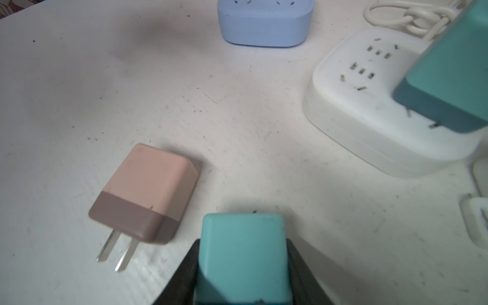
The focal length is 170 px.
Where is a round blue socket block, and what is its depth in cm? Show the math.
Position in the image: (256, 22)
Endpoints: (219, 23), (310, 23)
Span in the image = 310 − 219 = 91 px
True span ≈ 9.0 cm
Depth = focal length × true span ÷ span in the image = 170 × 9.0 ÷ 91 = 16.8 cm
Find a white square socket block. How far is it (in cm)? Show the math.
Position in the image: (351, 107)
Endpoints: (343, 41), (426, 174)
Span in the image = √((426 − 343)² + (174 − 41)²) = 157 px
True span ≈ 10.1 cm
Depth = focal length × true span ÷ span in the image = 170 × 10.1 ÷ 157 = 10.9 cm
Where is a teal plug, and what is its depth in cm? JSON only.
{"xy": [443, 89], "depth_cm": 8.3}
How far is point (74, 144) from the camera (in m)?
0.141
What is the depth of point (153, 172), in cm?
9.7
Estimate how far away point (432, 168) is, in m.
0.093
